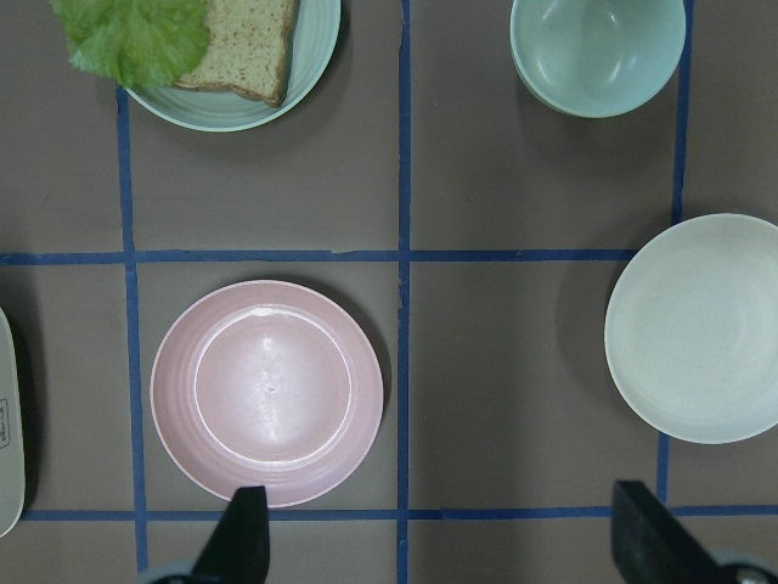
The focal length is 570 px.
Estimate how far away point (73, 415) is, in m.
0.524
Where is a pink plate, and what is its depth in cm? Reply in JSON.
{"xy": [266, 391], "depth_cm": 52.1}
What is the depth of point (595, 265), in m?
0.509
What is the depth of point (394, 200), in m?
0.500
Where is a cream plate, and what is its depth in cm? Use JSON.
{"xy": [699, 330], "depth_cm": 50.7}
